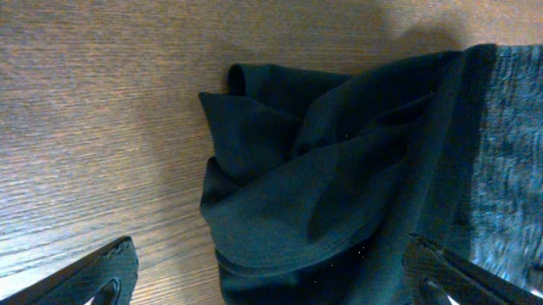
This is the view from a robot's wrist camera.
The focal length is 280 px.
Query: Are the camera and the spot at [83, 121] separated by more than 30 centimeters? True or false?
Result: false
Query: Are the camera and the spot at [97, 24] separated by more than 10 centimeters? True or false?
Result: true
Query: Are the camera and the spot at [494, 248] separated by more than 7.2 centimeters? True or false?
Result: true
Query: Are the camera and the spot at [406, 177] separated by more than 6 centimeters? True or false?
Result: true
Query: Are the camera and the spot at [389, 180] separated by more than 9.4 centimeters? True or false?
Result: true
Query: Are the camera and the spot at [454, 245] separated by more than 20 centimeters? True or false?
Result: false
